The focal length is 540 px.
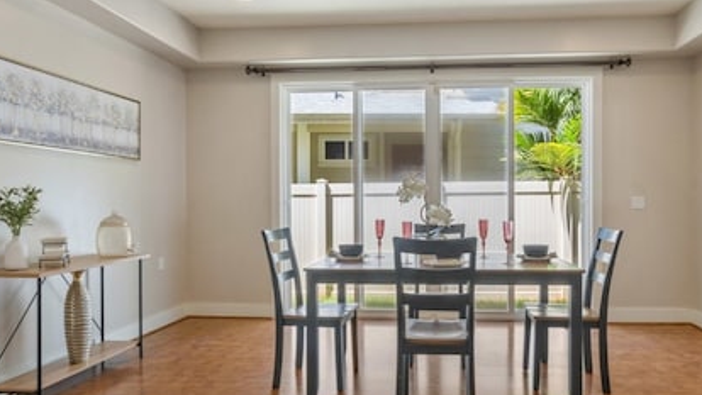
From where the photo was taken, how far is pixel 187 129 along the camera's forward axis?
18.0ft

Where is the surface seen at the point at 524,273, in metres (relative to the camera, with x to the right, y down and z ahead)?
(0.93, 0.41, 2.77)

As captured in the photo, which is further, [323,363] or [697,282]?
[697,282]

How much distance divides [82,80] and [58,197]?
2.82 ft

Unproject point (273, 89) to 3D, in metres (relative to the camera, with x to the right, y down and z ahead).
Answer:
(-0.72, -1.05, 5.33)

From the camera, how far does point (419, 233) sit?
3.98m

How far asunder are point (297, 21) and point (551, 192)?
2840 mm

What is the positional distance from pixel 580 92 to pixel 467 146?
1209mm

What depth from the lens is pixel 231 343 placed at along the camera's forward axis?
438 centimetres

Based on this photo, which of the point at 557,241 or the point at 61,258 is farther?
the point at 557,241

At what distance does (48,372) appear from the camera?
3368 millimetres

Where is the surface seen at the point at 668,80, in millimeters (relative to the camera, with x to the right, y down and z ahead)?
(2914, -1073, 4630)

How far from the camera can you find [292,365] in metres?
3.73

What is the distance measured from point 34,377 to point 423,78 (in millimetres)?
3748

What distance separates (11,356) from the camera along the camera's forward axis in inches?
133

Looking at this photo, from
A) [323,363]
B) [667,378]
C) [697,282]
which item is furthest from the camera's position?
[697,282]

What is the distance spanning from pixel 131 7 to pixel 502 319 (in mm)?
3959

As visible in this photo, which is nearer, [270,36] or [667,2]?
[667,2]

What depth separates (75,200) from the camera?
3.94 meters

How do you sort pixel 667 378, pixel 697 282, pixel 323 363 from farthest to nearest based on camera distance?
pixel 697 282 → pixel 323 363 → pixel 667 378

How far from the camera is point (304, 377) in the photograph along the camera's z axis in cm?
346

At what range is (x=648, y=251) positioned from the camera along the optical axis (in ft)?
15.2

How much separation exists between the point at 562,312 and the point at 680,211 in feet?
7.81
